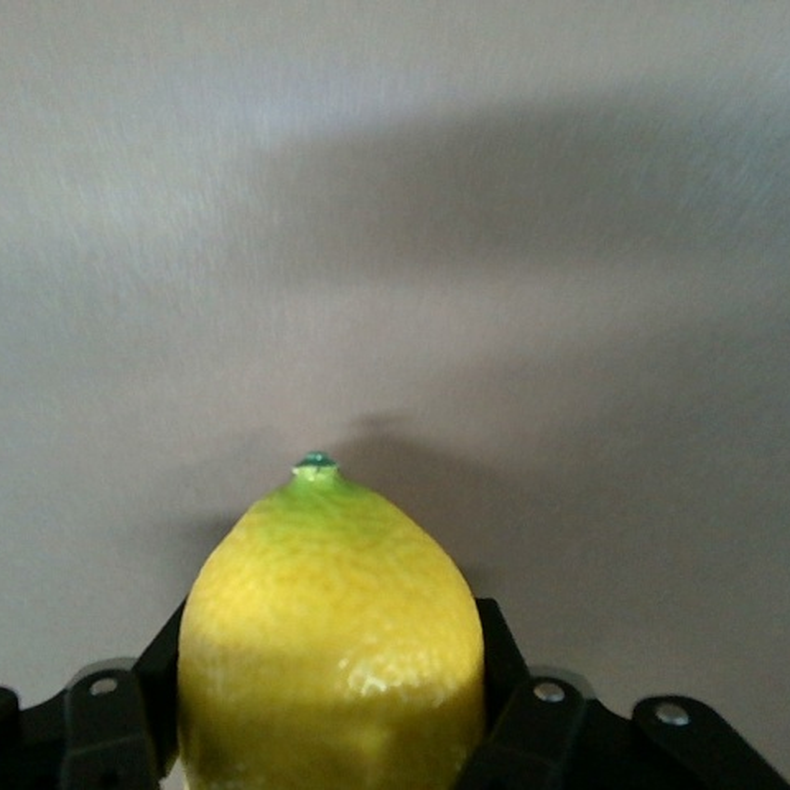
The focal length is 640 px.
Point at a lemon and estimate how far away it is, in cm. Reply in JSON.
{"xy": [331, 637], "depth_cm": 10.7}
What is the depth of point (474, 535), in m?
0.160
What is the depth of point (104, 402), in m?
0.156
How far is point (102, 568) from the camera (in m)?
0.170
